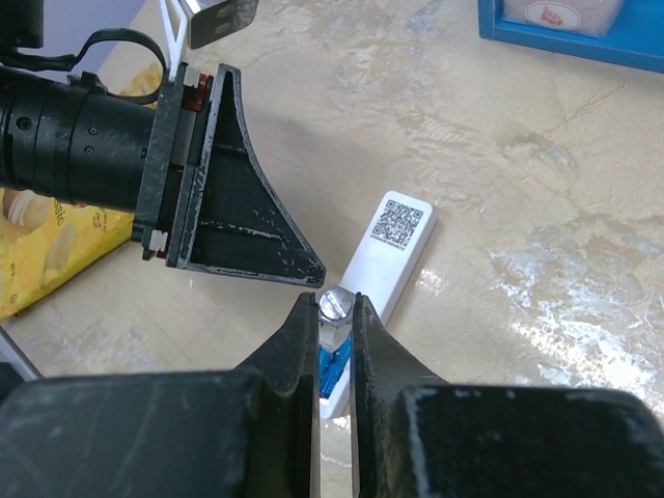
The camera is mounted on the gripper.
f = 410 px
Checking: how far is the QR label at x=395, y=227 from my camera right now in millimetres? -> 260 mm
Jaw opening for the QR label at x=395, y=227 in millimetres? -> 24 mm
